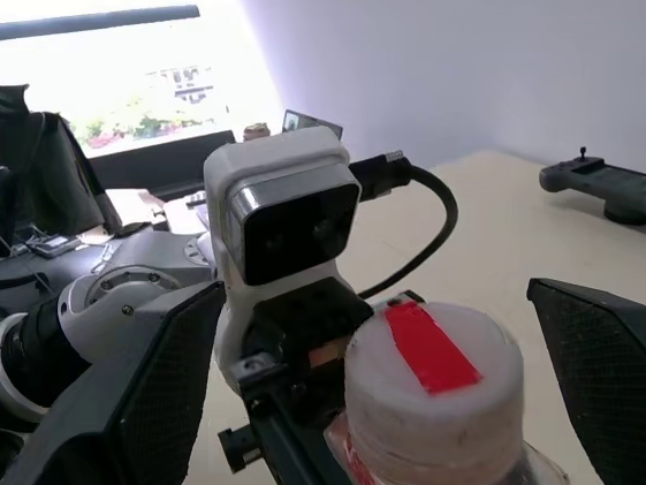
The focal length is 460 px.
(1) distance from camera to the surface at 153,250, in mm? A rough figure will do.
Solution: 257
(2) distance from camera to the surface at 563,339, in mm? A rough figure will do.
Solution: 89
(3) distance from camera to the surface at 156,288, in mm? A rough figure will do.
Solution: 242
(4) distance from camera to the surface at 295,360, in mm? A rough figure will do.
Solution: 151
(5) distance from camera to the surface at 348,304, in mm? A rough figure will do.
Solution: 162
(6) distance from camera to the surface at 145,395, in mm? A rough figure will do.
Solution: 65
(7) Quick check: how far is the surface at 156,288 from the surface at 348,304, in mm? A rough figure will do.
Solution: 126
